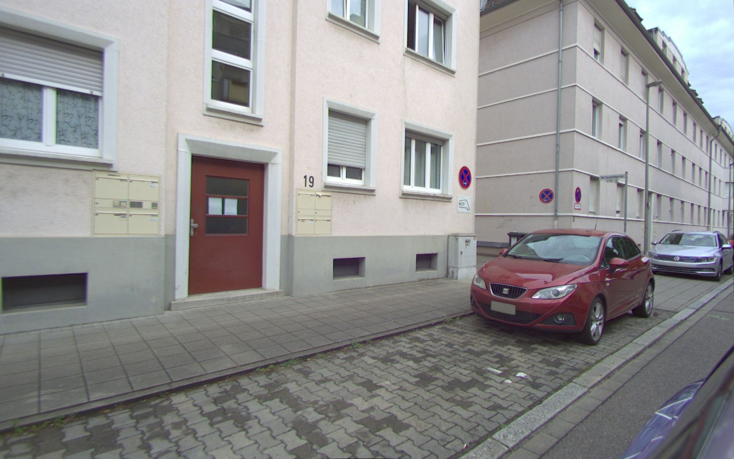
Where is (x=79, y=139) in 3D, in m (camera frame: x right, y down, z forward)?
(-3.69, -1.07, 4.95)

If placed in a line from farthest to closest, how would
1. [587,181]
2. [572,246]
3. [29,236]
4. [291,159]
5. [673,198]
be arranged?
[673,198] → [587,181] → [572,246] → [291,159] → [29,236]

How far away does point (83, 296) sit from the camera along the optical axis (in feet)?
16.1

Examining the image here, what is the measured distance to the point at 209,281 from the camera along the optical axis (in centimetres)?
612

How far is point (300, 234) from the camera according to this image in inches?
267

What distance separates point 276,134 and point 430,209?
13.7 feet

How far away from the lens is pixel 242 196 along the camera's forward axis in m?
6.46

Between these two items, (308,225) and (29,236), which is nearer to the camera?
(29,236)

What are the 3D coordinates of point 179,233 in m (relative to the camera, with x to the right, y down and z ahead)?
(-2.70, 0.12, 5.59)

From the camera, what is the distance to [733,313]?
6.70 m

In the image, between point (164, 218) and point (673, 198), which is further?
point (673, 198)

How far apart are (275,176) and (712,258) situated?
42.1 ft

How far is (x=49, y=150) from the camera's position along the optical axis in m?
4.73

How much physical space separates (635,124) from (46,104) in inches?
877

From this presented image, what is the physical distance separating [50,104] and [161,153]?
1.31 meters

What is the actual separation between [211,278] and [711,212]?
1696 inches

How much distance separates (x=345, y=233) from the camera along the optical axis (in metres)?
7.46

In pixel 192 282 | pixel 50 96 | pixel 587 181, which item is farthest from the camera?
pixel 587 181

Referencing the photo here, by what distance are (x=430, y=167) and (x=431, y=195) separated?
762mm

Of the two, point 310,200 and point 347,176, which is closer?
point 310,200

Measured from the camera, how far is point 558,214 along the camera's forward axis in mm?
14232

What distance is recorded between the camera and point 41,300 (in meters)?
4.63

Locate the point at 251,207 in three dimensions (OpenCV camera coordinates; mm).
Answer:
(-1915, -290, 6568)
